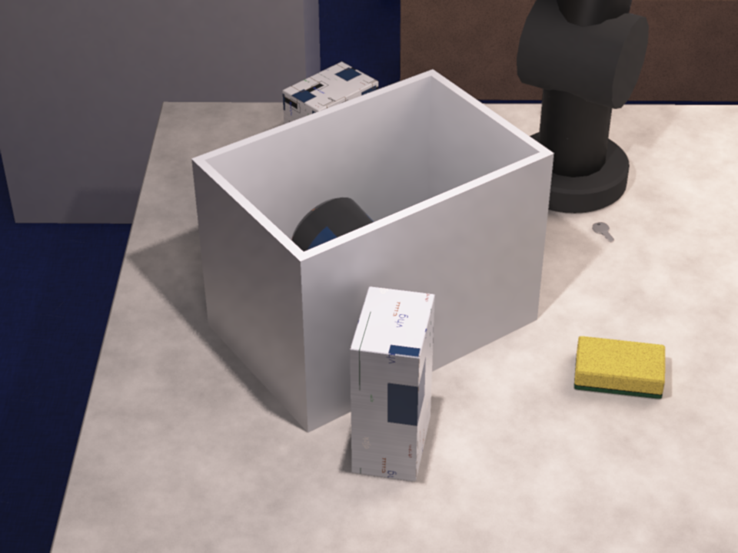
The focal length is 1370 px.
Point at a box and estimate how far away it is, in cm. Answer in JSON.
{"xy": [391, 382], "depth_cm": 124.1}
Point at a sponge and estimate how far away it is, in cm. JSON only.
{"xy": [619, 367], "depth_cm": 140.5}
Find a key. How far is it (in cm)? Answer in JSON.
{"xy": [603, 230], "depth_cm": 162.2}
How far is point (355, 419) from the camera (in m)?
1.28
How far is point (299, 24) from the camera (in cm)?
262.9
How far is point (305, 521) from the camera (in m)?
1.28
